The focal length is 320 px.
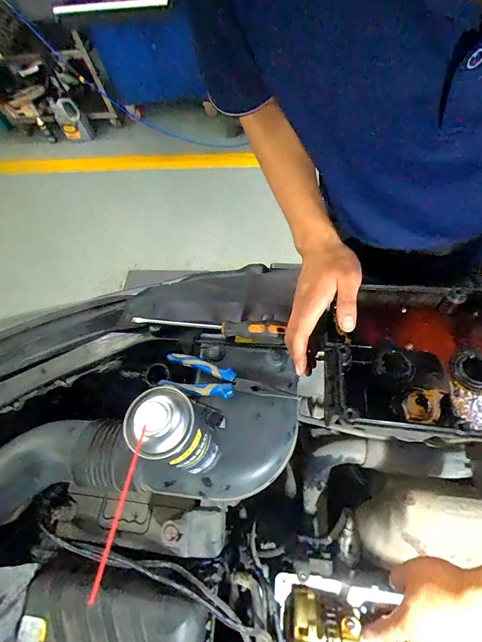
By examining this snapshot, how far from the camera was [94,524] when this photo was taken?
19.75 inches

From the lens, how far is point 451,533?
1.724 feet

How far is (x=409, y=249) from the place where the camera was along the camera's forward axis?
440mm

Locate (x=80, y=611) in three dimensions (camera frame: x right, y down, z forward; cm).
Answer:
(-20.4, 36.9, 40.2)

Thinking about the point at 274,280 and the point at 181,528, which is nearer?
the point at 181,528

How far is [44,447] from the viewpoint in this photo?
438 millimetres

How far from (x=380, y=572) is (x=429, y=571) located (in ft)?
0.642

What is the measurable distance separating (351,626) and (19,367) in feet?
1.972

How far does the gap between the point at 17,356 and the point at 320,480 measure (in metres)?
0.525

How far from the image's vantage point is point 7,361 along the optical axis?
0.482 metres

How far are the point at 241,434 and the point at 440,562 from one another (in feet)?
0.831

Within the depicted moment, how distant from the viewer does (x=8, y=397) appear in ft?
1.500

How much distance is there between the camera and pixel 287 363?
459mm

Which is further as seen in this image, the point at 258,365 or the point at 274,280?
the point at 274,280

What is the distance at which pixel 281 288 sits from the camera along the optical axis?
775 mm

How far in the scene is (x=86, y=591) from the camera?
422 millimetres

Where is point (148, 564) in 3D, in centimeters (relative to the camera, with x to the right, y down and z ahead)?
(-12.9, 34.1, 44.3)

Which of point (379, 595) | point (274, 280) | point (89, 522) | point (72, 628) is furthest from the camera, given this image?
point (274, 280)

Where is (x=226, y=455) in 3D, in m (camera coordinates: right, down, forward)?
(-0.018, 0.173, 0.409)

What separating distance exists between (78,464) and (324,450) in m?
0.354

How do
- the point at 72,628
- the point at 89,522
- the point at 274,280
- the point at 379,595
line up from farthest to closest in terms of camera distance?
the point at 274,280
the point at 89,522
the point at 379,595
the point at 72,628

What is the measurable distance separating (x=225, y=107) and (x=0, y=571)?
676 mm

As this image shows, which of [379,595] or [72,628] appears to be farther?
[379,595]
